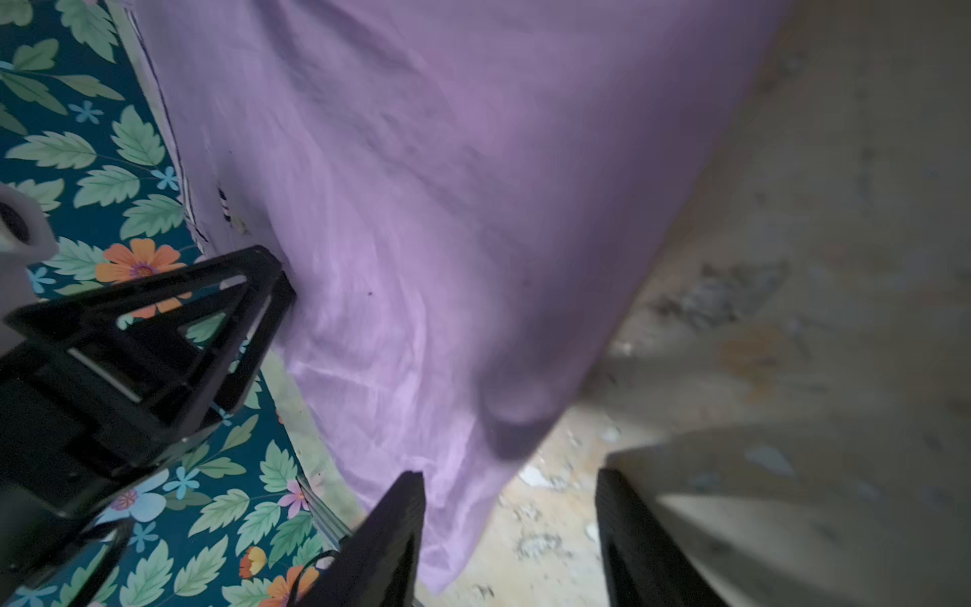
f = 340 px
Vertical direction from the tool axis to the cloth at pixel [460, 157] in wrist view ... up
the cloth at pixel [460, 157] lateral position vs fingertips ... left by 0.008 meters
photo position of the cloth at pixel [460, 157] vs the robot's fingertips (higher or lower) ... higher
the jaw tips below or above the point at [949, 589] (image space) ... above
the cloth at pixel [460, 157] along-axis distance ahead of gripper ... 0.021 meters
